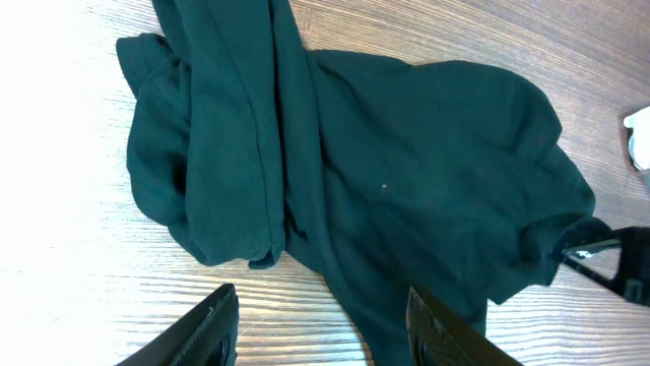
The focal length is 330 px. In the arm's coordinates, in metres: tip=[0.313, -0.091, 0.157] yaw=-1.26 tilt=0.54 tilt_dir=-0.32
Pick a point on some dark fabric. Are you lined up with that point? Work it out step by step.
Dark fabric: pixel (367, 162)
Spot straight below the gripper: (259, 231)
Error right in the image ≈ 0.083 m
Error up in the image ≈ 0.047 m
Image right, in the arm's axes = (cos(yaw), sin(yaw)) = (cos(-1.26), sin(-1.26)) = (0.306, -0.952)
Image up, in the arm's axes = (-sin(yaw), cos(yaw)) = (0.952, 0.306)
Move = error right × image right + error up × image up = 0.083 × (0.306, -0.952) + 0.047 × (0.952, 0.306) = (0.070, -0.065) m
New position = tip + move = (0.313, -0.091) + (0.070, -0.065) = (0.383, -0.156) m
Distance to move = √(0.070² + (-0.065)²) = 0.096 m
Lined up (within 0.02 m)? 0.096 ≥ 0.02, so no
